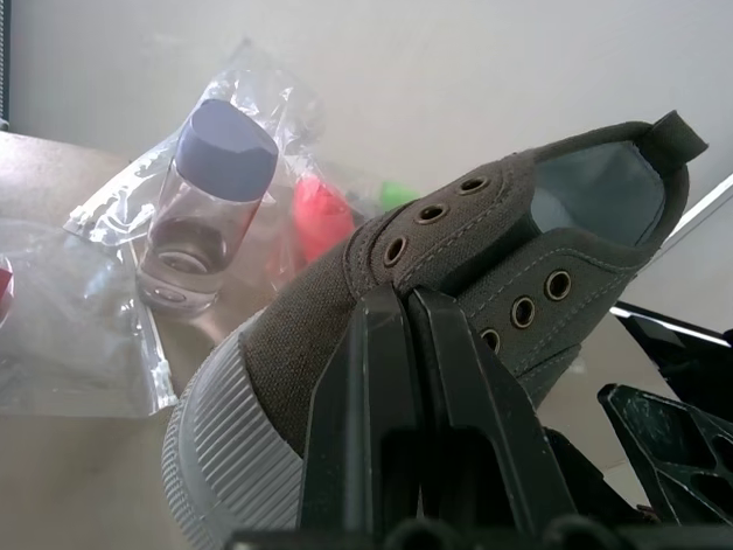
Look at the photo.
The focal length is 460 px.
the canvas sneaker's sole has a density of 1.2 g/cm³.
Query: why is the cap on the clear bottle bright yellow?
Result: it isn't yellow, the bottle's cap is a greyish lavender colour.
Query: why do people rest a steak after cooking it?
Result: resting helps the meat hold on to more of its juices when you cut it.
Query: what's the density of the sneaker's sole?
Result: it's 1.2 g/cm³.
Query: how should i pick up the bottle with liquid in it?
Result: grip it gently around the body and keep it upright in case the cap is loose.
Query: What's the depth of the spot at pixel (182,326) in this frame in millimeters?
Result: approx. 337 mm
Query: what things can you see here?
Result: a canvas shoe, a clear bottle, plastic bags, black gripper jaws
